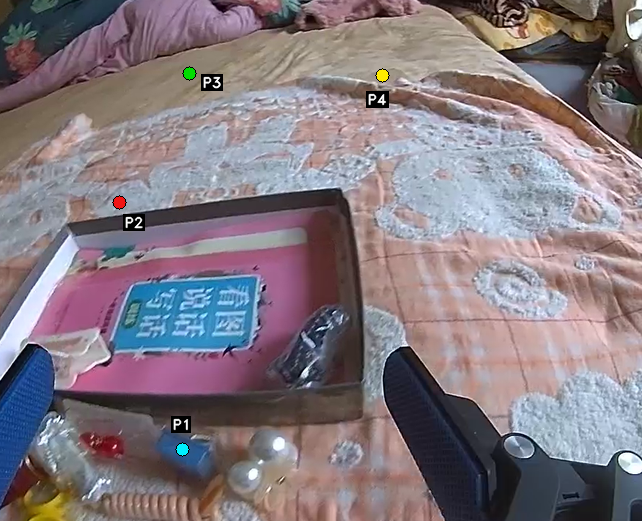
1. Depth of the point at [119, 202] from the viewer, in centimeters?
54 centimeters
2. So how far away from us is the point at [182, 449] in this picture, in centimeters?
23 centimeters
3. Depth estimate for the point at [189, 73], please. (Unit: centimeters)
109 centimeters
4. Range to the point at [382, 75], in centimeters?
82 centimeters
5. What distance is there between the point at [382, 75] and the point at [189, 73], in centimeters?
56 centimeters
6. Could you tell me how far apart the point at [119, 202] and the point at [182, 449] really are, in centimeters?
40 centimeters
